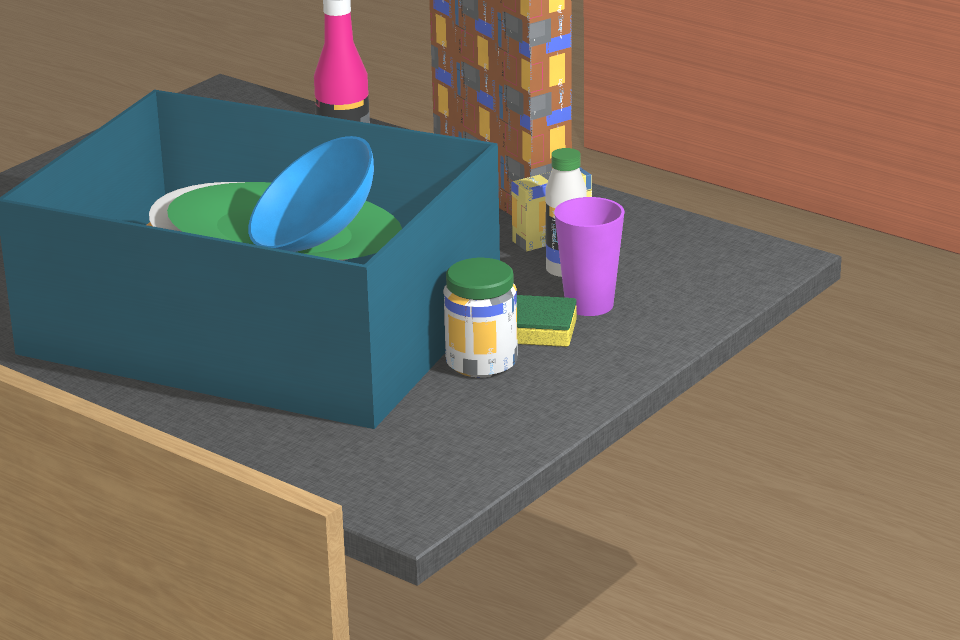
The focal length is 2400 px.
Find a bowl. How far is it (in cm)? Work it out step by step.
Location: (314, 196)
Opposite edges: (259, 245), (371, 150)
Size in the image = √((371 - 259)² + (245 - 150)²) = 147 px
True size ≈ 14.3 cm
Depth = focal length × true size / size in the image = 2400 × 14.3 / 147 = 233.5 cm
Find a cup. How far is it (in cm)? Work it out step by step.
Location: (589, 251)
Opposite edges: (589, 197), (589, 315)
Size in the image = 315 - 197 = 118 px
True size ≈ 12.1 cm
Depth = focal length × true size / size in the image = 2400 × 12.1 / 118 = 246.1 cm
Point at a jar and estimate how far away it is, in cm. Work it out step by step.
Location: (480, 317)
Opposite edges: (479, 258), (481, 377)
Size in the image = √((481 - 479)² + (377 - 258)²) = 119 px
True size ≈ 11.6 cm
Depth = focal length × true size / size in the image = 2400 × 11.6 / 119 = 233.9 cm
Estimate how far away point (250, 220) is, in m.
2.358
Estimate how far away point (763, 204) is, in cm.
438.5
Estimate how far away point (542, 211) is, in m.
2.571
